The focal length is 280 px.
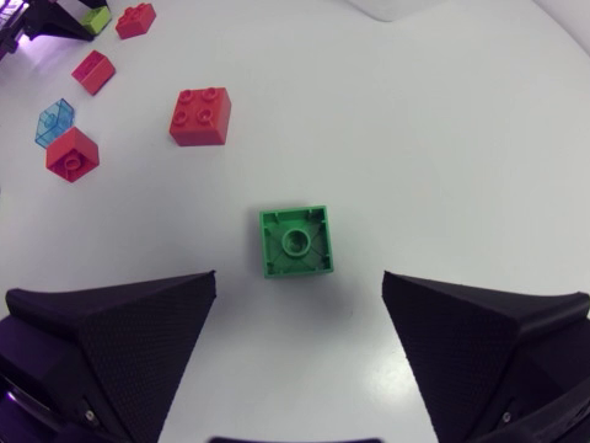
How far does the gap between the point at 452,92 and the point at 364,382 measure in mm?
209

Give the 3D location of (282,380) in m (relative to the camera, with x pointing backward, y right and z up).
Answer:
(-0.134, -0.007, -0.087)

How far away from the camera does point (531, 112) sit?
17.1 cm

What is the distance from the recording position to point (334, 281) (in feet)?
0.48

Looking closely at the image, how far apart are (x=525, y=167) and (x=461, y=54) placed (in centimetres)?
11.5

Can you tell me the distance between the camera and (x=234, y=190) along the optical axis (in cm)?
15.8

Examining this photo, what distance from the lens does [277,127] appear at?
0.17m

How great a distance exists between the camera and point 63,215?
0.16 meters

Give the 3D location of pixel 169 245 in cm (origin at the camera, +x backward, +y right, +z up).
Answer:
(-15.2, -7.4, -1.5)

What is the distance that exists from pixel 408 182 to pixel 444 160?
33mm

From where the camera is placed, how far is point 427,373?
7.0cm

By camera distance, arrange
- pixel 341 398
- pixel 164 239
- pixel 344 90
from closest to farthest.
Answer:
pixel 341 398
pixel 164 239
pixel 344 90

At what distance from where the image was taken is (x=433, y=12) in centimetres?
19.9

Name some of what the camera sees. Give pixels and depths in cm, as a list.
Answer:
- green brick (298,241): 13.7 cm

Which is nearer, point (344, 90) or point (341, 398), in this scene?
point (341, 398)

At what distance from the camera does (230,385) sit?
0.438 ft

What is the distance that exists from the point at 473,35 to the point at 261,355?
1.088ft

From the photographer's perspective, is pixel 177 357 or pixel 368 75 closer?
pixel 177 357
